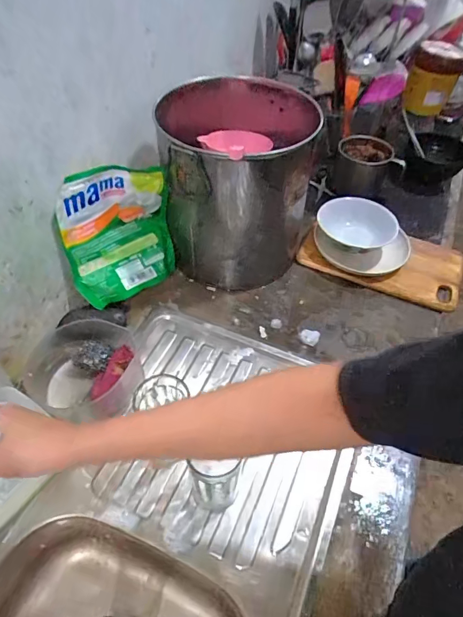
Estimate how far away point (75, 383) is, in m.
0.596
